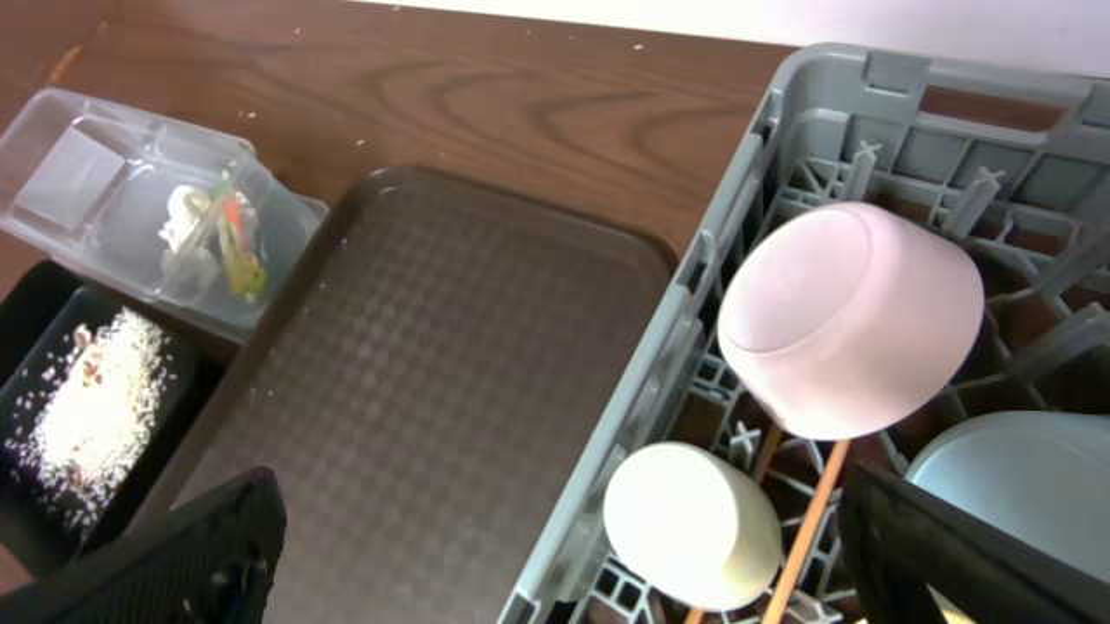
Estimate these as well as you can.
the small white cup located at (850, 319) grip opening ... 4.0 in.
